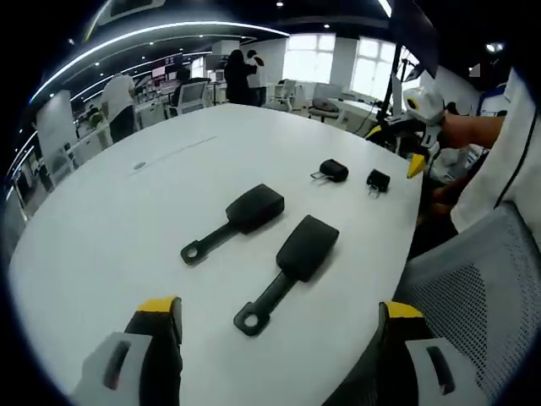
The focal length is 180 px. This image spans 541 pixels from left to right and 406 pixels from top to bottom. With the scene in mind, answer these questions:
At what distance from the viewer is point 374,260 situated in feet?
0.703

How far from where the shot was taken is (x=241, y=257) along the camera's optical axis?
20.3cm

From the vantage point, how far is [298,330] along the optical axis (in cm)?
14.7

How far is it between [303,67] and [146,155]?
461.0 cm

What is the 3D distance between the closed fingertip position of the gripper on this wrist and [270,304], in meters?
0.056

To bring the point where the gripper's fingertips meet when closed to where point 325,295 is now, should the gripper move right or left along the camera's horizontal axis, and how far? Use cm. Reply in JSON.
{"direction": "right", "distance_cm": 4.9}

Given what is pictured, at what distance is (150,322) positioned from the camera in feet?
0.199

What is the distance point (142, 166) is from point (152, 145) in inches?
5.71

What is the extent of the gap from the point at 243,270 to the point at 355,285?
0.131 meters

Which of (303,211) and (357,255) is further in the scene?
(303,211)

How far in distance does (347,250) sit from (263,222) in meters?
0.120

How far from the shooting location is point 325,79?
324.1 cm

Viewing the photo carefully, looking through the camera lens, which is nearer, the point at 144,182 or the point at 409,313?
the point at 409,313

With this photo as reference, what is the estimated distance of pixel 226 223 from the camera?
0.231 m

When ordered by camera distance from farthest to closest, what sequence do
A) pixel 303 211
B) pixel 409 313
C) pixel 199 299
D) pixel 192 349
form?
pixel 303 211 > pixel 199 299 > pixel 192 349 > pixel 409 313

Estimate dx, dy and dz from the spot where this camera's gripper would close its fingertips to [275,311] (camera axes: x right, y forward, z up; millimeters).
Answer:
(-5, 45, -37)

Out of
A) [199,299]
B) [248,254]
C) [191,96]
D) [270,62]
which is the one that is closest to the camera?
[199,299]

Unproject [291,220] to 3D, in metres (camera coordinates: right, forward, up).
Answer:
(0.020, 0.253, -0.007)

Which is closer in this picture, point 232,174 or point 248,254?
point 248,254

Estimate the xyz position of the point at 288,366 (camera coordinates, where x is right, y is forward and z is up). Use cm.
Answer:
(1.0, 11.9, -13.6)

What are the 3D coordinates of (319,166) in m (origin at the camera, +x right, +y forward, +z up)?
(0.093, 0.381, 0.109)

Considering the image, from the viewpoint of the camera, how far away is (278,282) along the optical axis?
7.13 inches

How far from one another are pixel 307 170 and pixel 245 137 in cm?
22.4

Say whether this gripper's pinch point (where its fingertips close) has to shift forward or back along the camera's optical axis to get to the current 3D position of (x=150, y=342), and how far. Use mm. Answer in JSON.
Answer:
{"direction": "back", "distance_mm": 68}

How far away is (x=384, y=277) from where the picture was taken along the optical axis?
19.5 cm

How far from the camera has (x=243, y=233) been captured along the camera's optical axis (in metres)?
0.227

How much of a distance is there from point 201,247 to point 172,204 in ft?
0.353
